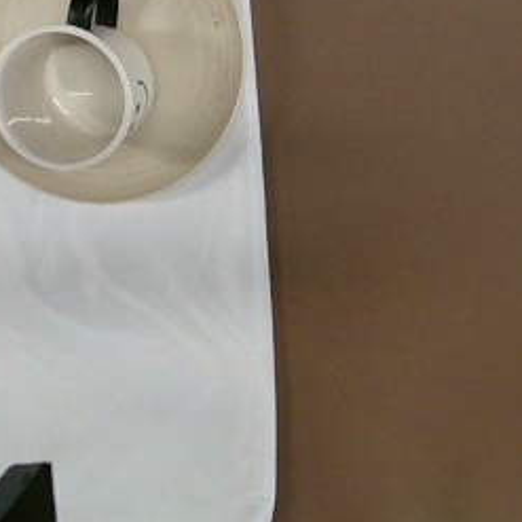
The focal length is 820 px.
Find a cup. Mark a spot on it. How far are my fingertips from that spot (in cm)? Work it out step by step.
Where the fingertips would meet: pixel (297, 474), depth: about 16.4 cm
Cup: pixel (72, 87), depth: about 61.5 cm
Forward = object depth - fingertip depth = 61.5 - 16.4 = 45.1 cm
Right of the fingertips: about -19.9 cm
Down from the fingertips: about -12.7 cm
Straight-line distance = sqrt(forward^2 + right^2 + down^2) = sqrt(45.1^2 + (-19.9)^2 + (-12.7)^2) = 50.9 cm
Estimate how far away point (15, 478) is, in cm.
14.0
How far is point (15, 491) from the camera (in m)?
0.13
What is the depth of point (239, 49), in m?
0.60
